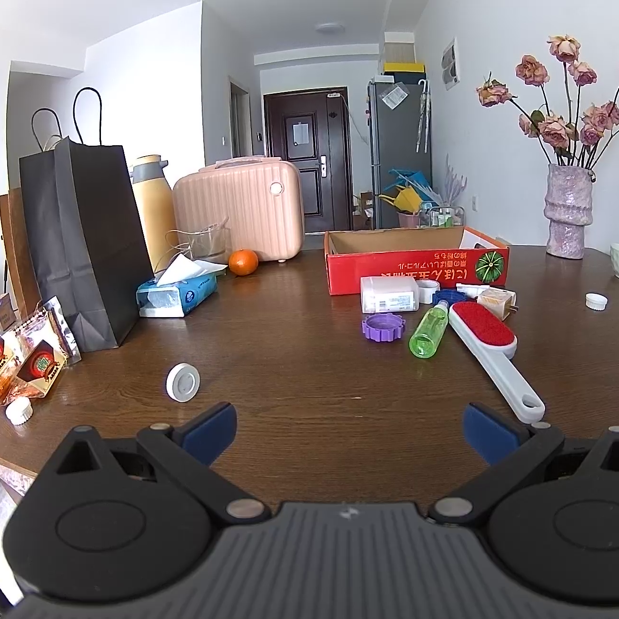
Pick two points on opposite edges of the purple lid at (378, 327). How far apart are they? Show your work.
Real span ≈ 5.2 cm
Edges: (362, 327), (404, 327)
Span in pixels = 404 − 362 = 42 px
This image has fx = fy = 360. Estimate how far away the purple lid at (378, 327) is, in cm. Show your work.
Depth = focal length × real span ÷ span in pixels = 360 × 5.2 ÷ 42 = 44.6 cm
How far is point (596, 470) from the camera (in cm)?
6.2
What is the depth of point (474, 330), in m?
0.402
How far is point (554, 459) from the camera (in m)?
0.078
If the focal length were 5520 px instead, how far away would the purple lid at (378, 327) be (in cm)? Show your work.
Depth = focal length × real span ÷ span in pixels = 5520 × 5.2 ÷ 42 = 683.4 cm
